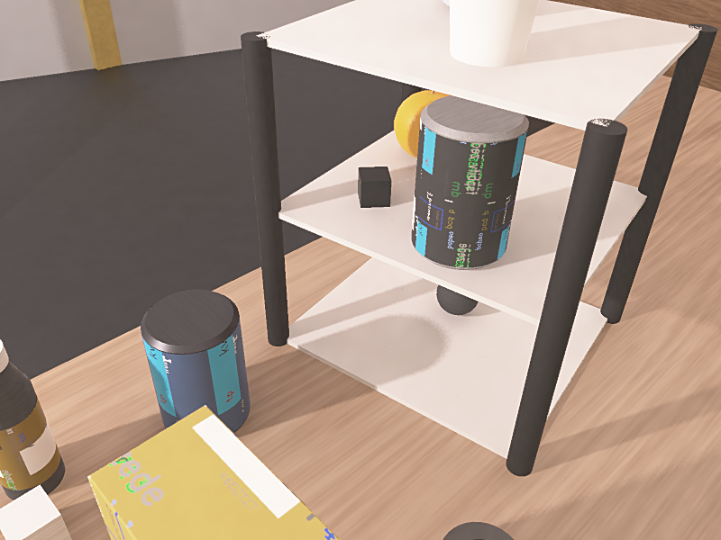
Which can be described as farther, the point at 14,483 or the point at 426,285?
the point at 426,285

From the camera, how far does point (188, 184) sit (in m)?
2.320

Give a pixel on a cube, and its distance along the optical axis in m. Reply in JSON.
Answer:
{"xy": [374, 186], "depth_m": 0.547}

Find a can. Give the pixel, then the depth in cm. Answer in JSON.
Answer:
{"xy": [466, 182], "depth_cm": 44.1}

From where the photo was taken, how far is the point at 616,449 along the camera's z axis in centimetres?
54.3

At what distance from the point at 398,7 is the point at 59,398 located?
0.443m

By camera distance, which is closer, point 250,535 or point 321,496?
point 250,535

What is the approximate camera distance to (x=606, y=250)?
0.513 m

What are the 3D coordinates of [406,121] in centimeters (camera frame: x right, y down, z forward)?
(4.2, -13.5, 59.6)

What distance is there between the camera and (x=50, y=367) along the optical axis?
1592mm

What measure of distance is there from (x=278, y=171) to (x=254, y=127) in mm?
44

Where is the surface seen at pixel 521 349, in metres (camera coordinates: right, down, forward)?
(0.154, 0.077, 0.629)

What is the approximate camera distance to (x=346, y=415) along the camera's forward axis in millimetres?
567

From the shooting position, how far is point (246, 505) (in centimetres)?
26.8

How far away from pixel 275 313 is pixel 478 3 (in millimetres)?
329

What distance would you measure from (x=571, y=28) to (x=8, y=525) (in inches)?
21.10

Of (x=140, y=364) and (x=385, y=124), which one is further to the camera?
(x=385, y=124)

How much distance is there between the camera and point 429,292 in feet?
2.292

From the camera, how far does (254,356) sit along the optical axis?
0.623 meters
